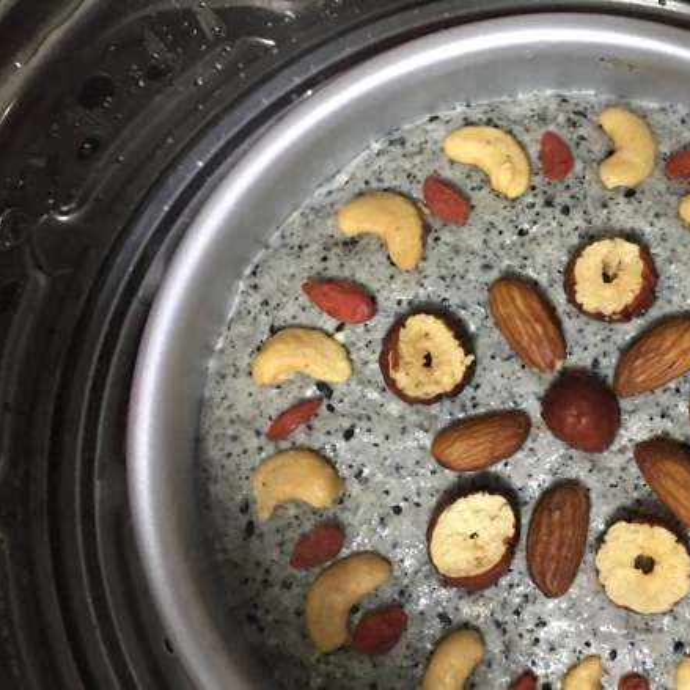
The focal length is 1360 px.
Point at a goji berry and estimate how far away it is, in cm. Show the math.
Location: (340, 299)
Opposite edges: (302, 285), (373, 313)
Size in the image = √((373 - 302)² + (313 - 285)²) = 76 px
Real size ≈ 1.6 cm
Depth = focal length · real size / size in the image = 1360 · 1.6 / 76 = 28.6 cm
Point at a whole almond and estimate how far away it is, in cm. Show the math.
Location: (558, 538)
Opposite edges: (547, 596), (571, 480)
Size in the image = √((571 - 547)² + (596 - 480)²) = 118 px
Real size ≈ 2.4 cm
Depth = focal length · real size / size in the image = 1360 · 2.4 / 118 = 27.7 cm
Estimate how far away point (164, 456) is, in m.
0.280
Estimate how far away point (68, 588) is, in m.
0.280
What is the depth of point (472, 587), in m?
0.279
